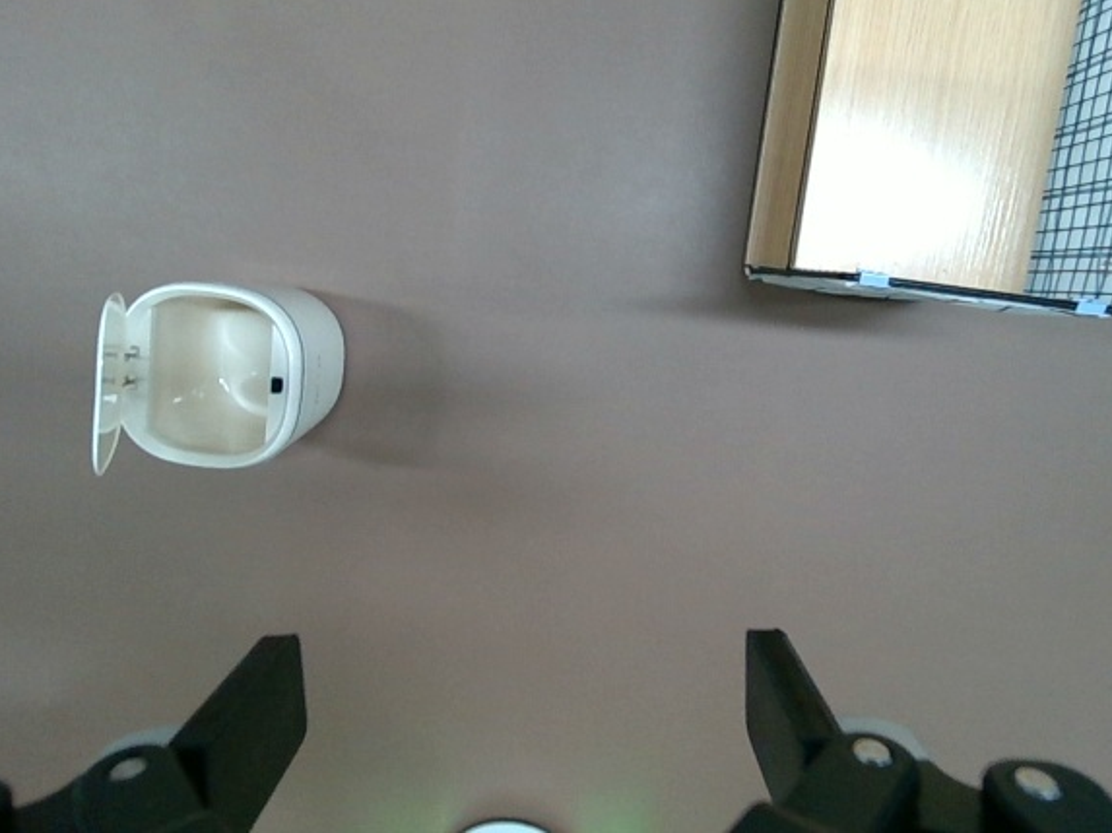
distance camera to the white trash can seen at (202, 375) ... 553 millimeters.
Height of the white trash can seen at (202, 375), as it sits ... 161 millimeters.
